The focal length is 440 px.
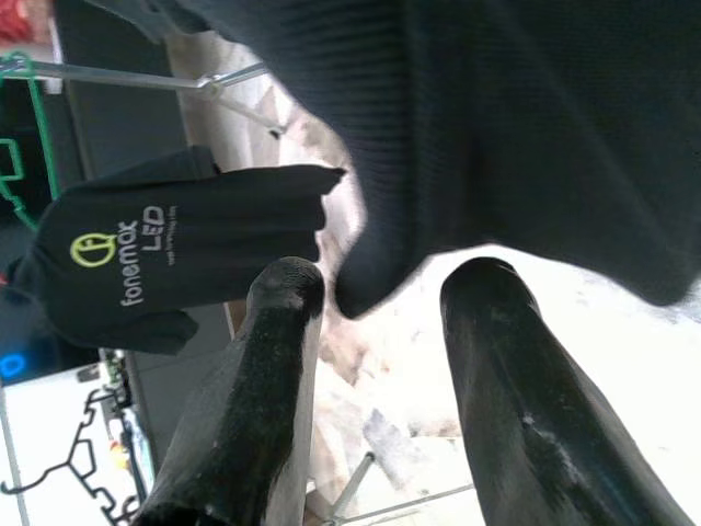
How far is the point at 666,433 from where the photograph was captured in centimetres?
63.1

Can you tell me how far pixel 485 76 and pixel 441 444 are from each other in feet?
3.418

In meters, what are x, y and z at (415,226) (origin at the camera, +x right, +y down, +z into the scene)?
(0.011, -0.006, 0.072)

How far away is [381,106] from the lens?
0.198ft

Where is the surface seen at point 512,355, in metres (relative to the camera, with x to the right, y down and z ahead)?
(0.024, 0.013, 0.065)

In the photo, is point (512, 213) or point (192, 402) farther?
point (512, 213)

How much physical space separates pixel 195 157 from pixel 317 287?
0.762 m

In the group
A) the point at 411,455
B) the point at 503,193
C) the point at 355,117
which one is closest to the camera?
the point at 355,117

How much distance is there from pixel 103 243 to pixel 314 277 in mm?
836

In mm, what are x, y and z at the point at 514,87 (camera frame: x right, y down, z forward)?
(27, -29, 71)

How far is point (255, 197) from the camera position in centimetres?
88.7

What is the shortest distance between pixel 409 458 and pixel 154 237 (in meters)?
0.792

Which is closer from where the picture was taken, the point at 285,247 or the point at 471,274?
the point at 471,274

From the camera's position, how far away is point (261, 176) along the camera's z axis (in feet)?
2.853

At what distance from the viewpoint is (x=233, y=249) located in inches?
36.33

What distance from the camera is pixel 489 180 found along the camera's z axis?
3.16 inches

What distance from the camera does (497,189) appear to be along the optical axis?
8.2 centimetres

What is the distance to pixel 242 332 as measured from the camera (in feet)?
0.238

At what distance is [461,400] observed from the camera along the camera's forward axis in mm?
89

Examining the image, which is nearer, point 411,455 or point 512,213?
point 512,213

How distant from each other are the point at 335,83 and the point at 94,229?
0.857 metres

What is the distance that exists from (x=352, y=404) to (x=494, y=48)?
1.301 metres

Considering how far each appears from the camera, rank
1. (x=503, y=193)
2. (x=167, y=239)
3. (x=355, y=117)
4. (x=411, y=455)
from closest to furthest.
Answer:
(x=355, y=117) < (x=503, y=193) < (x=167, y=239) < (x=411, y=455)
